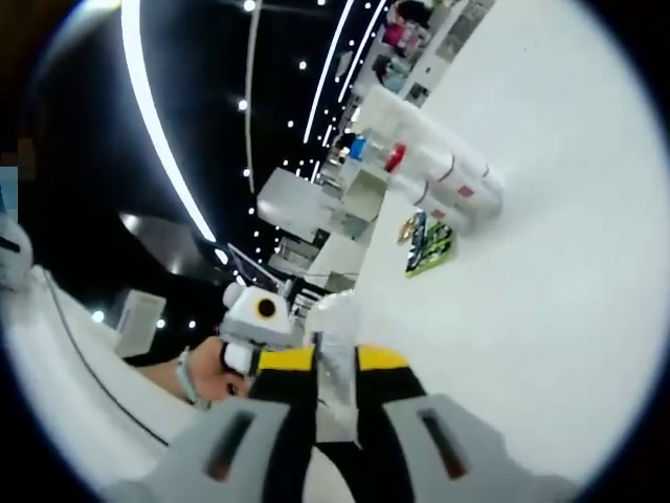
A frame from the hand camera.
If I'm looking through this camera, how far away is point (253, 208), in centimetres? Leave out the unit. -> 478.2
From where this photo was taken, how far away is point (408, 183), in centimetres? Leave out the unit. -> 23.1
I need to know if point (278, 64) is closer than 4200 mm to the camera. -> Yes
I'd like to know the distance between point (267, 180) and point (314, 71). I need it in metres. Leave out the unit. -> 2.672
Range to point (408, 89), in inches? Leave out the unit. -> 72.5
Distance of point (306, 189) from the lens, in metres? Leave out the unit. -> 4.395
